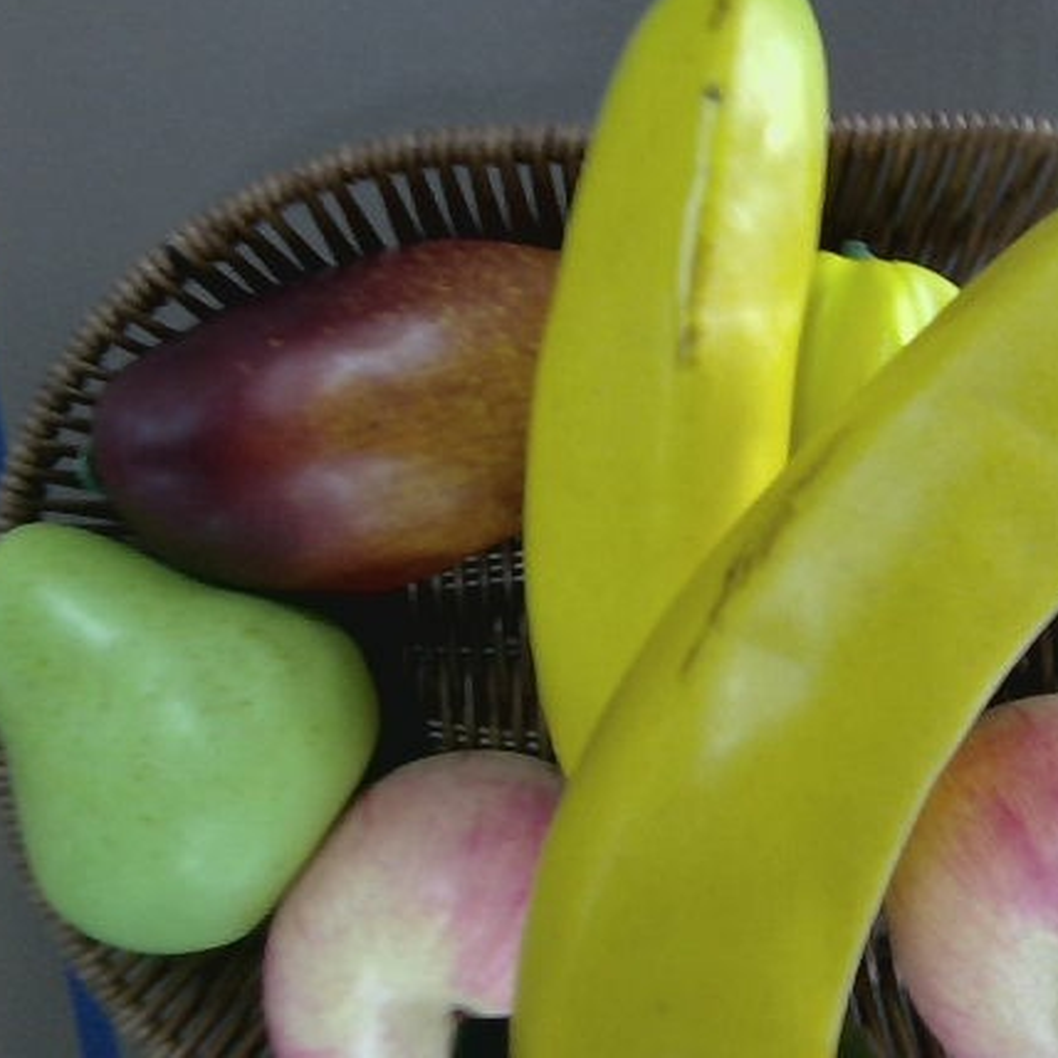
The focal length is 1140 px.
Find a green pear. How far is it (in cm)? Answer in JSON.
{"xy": [184, 723], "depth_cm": 20.1}
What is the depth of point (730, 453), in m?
0.176
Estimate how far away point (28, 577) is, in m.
0.214
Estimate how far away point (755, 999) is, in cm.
12.7
